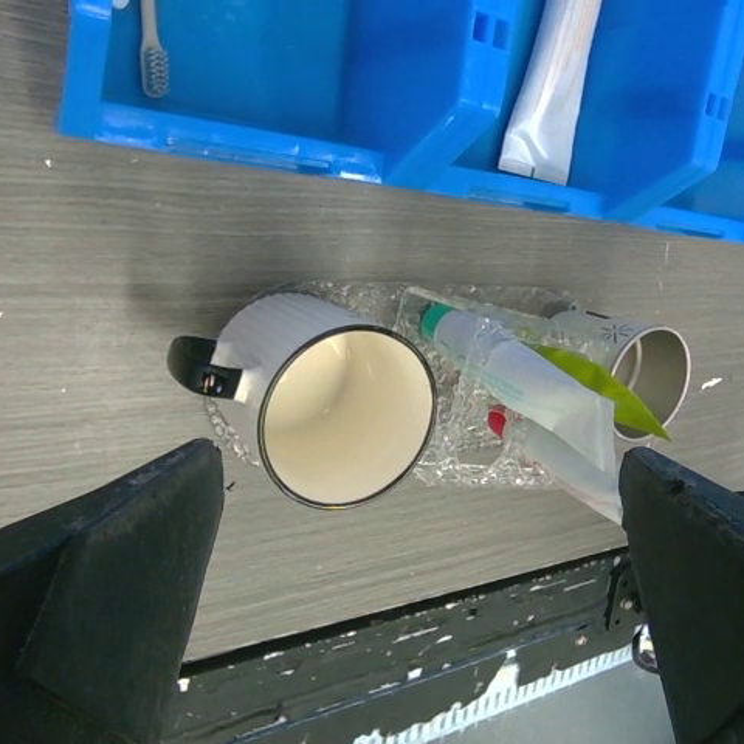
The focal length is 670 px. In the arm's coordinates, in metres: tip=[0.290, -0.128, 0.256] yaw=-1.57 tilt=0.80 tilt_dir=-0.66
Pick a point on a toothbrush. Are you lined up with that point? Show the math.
Toothbrush: at (154, 68)
Where the gripper would land if lowered straight down: (176, 305)
Offset right in the picture: about -0.002 m
Offset up in the picture: about 0.112 m
Picture right, in the arm's axes = (cos(yaw), sin(yaw)) = (cos(-1.57), sin(-1.57)) = (0.001, -1.000)
Picture up, in the arm's axes = (-sin(yaw), cos(yaw)) = (1.000, 0.001)
Move = offset right * picture right + offset up * picture up = -0.002 * (0.001, -1.000) + 0.112 * (1.000, 0.001) = (0.112, 0.002) m
Target = tip + move = (0.290, -0.128) + (0.112, 0.002) = (0.402, -0.126) m
Length of the move = sqrt(0.112^2 + 0.002^2) = 0.112 m
Lined up (within 0.02 m)? 0.112 >= 0.02, so no
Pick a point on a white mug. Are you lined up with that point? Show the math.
White mug: at (318, 378)
Where the gripper would land if lowered straight down: (176, 305)
Offset right in the picture: about 0.076 m
Offset up in the picture: about -0.051 m
Picture right, in the arm's axes = (cos(yaw), sin(yaw)) = (cos(-1.57), sin(-1.57)) = (0.001, -1.000)
Picture up, in the arm's axes = (-sin(yaw), cos(yaw)) = (1.000, 0.001)
Move = offset right * picture right + offset up * picture up = 0.076 * (0.001, -1.000) + (-0.051) * (1.000, 0.001) = (-0.051, -0.076) m
Target = tip + move = (0.290, -0.128) + (-0.051, -0.076) = (0.239, -0.204) m
Length of the move = sqrt((-0.051)^2 + (-0.076)^2) = 0.092 m
Lined up (within 0.02 m)? 0.092 >= 0.02, so no
